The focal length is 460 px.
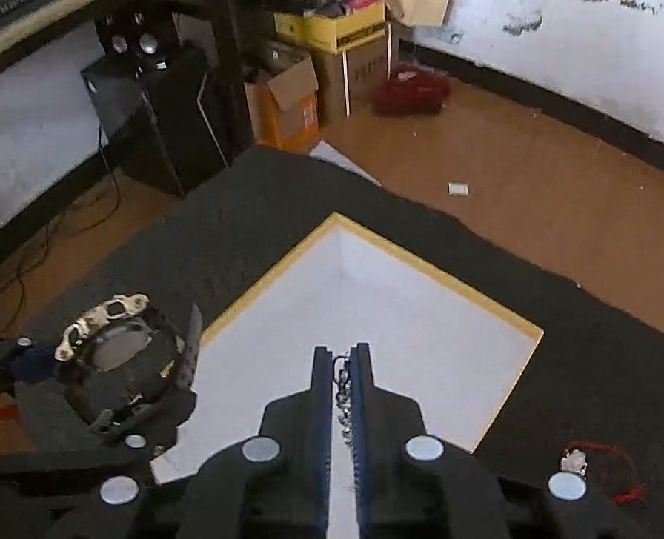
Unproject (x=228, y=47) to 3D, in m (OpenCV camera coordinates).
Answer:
(-0.240, -0.507, 0.936)

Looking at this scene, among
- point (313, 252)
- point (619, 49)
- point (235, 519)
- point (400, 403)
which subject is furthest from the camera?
point (619, 49)

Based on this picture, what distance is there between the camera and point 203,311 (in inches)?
21.18

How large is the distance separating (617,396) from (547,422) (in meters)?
0.10

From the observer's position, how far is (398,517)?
68 millimetres

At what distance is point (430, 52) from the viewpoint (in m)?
1.62

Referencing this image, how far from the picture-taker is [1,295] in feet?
3.72

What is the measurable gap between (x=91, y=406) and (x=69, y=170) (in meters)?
1.39

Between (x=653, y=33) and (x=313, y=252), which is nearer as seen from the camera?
(x=313, y=252)

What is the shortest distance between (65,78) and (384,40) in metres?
1.04

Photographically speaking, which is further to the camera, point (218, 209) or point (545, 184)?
point (545, 184)

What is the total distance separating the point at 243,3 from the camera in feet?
3.79

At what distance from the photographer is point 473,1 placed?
53.32 inches

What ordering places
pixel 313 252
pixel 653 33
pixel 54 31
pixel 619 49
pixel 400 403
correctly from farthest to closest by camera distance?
pixel 619 49 > pixel 653 33 > pixel 54 31 > pixel 313 252 > pixel 400 403

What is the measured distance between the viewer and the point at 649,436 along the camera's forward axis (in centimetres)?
39.2

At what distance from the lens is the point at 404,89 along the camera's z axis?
57.68 inches

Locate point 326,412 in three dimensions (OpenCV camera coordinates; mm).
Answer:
(-1, 31, 95)

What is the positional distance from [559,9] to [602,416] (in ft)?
4.39

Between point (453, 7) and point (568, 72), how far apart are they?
0.48 metres

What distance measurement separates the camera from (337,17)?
1160 millimetres

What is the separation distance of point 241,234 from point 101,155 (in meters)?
1.04

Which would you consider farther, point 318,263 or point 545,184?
point 545,184

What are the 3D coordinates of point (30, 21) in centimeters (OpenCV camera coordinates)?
(-48.0, -38.2, 51.7)
